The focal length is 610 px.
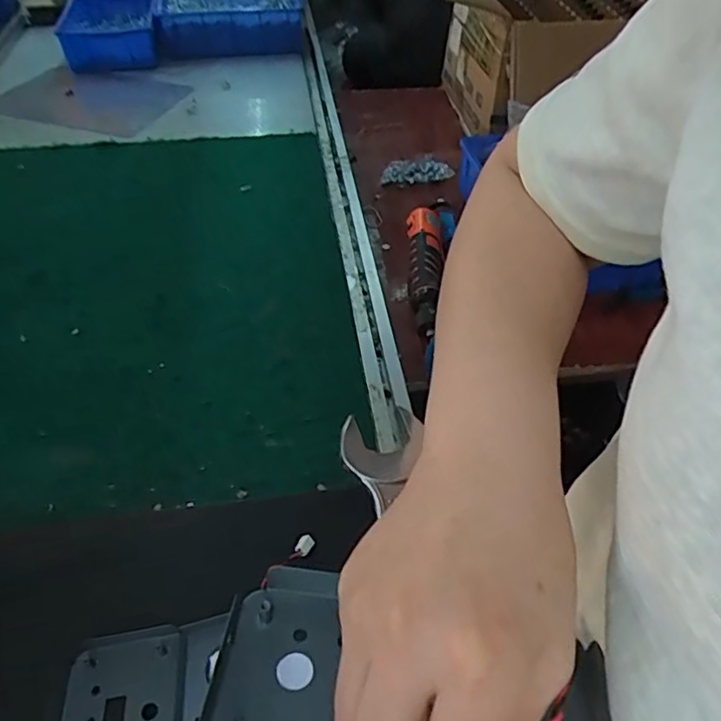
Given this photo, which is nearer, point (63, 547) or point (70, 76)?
point (63, 547)

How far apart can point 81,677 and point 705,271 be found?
45.4 centimetres

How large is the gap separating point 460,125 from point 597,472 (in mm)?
1028

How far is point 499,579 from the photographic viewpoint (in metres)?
0.177

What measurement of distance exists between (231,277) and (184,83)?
2.070 feet

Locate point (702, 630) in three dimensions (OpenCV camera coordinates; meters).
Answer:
(0.093, 0.073, 0.163)

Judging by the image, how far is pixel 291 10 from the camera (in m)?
1.361

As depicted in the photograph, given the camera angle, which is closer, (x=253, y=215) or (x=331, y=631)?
(x=331, y=631)

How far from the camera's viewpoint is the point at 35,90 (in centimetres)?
111.6

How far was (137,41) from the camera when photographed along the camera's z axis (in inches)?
47.84

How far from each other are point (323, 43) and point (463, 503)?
2468 millimetres

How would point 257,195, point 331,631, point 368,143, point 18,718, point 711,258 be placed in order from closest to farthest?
point 711,258
point 331,631
point 18,718
point 257,195
point 368,143

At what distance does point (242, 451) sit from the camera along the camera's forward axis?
0.572 m

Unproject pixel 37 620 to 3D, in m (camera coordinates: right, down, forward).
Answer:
(-0.244, 0.197, 0.468)

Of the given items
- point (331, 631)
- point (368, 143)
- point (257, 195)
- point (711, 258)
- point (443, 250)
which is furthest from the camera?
point (368, 143)

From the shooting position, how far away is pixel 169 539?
503 mm

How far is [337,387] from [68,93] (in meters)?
0.887

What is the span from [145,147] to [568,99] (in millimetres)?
881

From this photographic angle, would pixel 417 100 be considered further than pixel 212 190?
Yes

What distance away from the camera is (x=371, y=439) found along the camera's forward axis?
0.590m

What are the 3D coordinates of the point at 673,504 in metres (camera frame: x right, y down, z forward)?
(0.087, 0.040, 0.168)

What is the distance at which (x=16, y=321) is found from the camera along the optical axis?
0.683 metres

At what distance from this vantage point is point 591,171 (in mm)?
263
